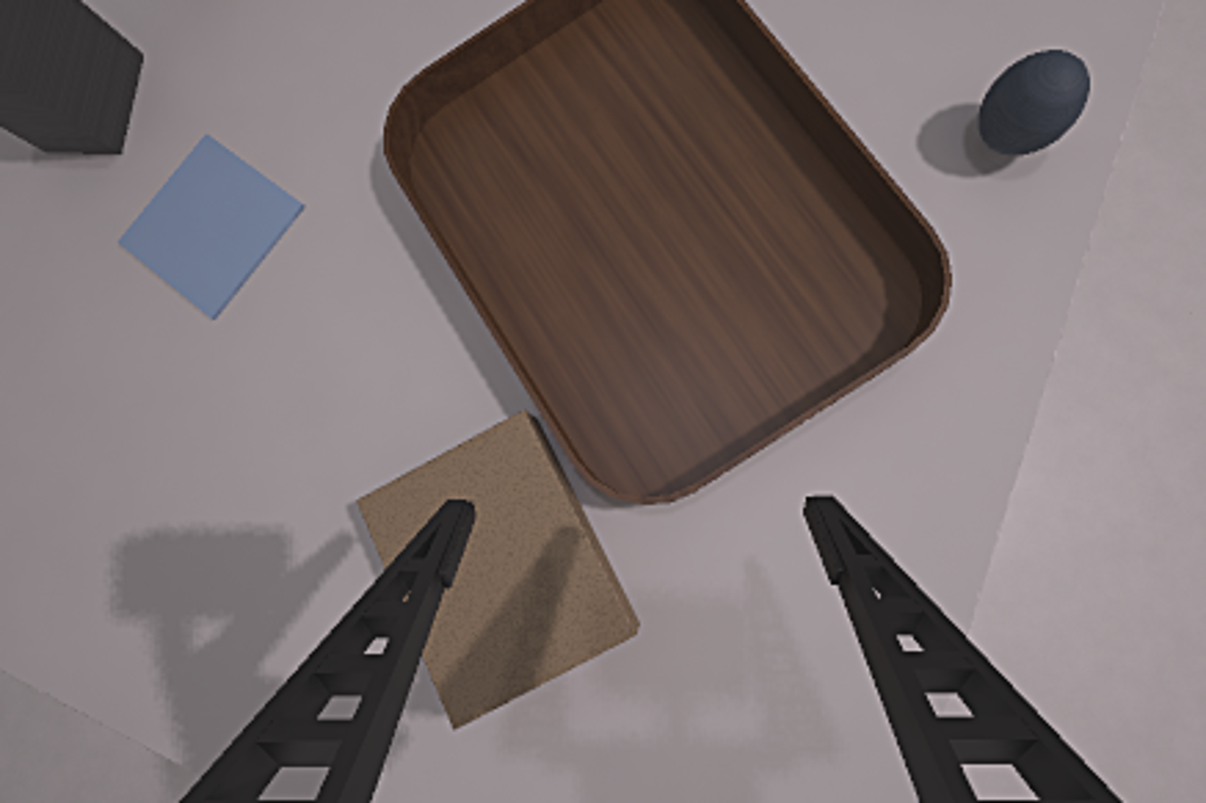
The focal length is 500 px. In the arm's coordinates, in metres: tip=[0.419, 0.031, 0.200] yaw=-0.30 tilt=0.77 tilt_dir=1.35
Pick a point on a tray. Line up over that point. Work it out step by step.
Tray: at (663, 219)
Going straight down, the gripper lands at: (658, 509)
Offset right in the image ≈ 0.006 m
Offset up in the image ≈ 0.149 m
Image right, in the arm's axes = (cos(yaw), sin(yaw)) = (cos(-0.30), sin(-0.30)) = (0.955, -0.296)
Image up, in the arm's axes = (-sin(yaw), cos(yaw)) = (0.296, 0.955)
Move = offset right × image right + offset up × image up = 0.006 × (0.955, -0.296) + 0.149 × (0.296, 0.955) = (0.050, 0.141) m
Target = tip + move = (0.419, 0.031) + (0.050, 0.141) = (0.469, 0.172) m
Length of the move = √(0.050² + 0.141²) = 0.150 m
Lined up before the move (within 0.02 m)? 0.150 ≥ 0.02, so no
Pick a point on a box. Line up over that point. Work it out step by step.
Box: at (509, 572)
Going straight down, the gripper lands at: (658, 509)
Offset right in the image ≈ -0.065 m
Offset up in the image ≈ -0.026 m
Image right, in the arm's axes = (cos(yaw), sin(yaw)) = (cos(-0.30), sin(-0.30)) = (0.955, -0.296)
Image up, in the arm's axes = (-sin(yaw), cos(yaw)) = (0.296, 0.955)
Move = offset right × image right + offset up × image up = -0.065 × (0.955, -0.296) + (-0.026) × (0.296, 0.955) = (-0.070, -0.006) m
Target = tip + move = (0.419, 0.031) + (-0.070, -0.006) = (0.349, 0.025) m
Length of the move = √((-0.070)² + (-0.006)²) = 0.070 m
Lined up before the move (within 0.02 m)? 0.070 ≥ 0.02, so no
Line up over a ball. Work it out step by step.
Ball: at (1033, 103)
Going straight down, the gripper lands at: (658, 509)
Offset right in the image ≈ 0.165 m
Offset up in the image ≈ 0.170 m
Image right, in the arm's axes = (cos(yaw), sin(yaw)) = (cos(-0.30), sin(-0.30)) = (0.955, -0.296)
Image up, in the arm's axes = (-sin(yaw), cos(yaw)) = (0.296, 0.955)
Move = offset right × image right + offset up × image up = 0.165 × (0.955, -0.296) + 0.170 × (0.296, 0.955) = (0.208, 0.114) m
Target = tip + move = (0.419, 0.031) + (0.208, 0.114) = (0.627, 0.145) m
Length of the move = √(0.208² + 0.114²) = 0.237 m
Lined up before the move (within 0.02 m)? 0.237 ≥ 0.02, so no
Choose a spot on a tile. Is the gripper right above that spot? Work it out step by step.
Tile: at (211, 224)
Going straight down, the gripper lands at: (658, 509)
Offset right in the image ≈ -0.250 m
Offset up in the image ≈ 0.163 m
Image right, in the arm's axes = (cos(yaw), sin(yaw)) = (cos(-0.30), sin(-0.30)) = (0.955, -0.296)
Image up, in the arm's axes = (-sin(yaw), cos(yaw)) = (0.296, 0.955)
Move = offset right × image right + offset up × image up = -0.250 × (0.955, -0.296) + 0.163 × (0.296, 0.955) = (-0.191, 0.230) m
Target = tip + move = (0.419, 0.031) + (-0.191, 0.230) = (0.228, 0.261) m
Length of the move = √((-0.191)² + 0.230²) = 0.299 m
Lined up (within 0.02 m)? 0.299 ≥ 0.02, so no
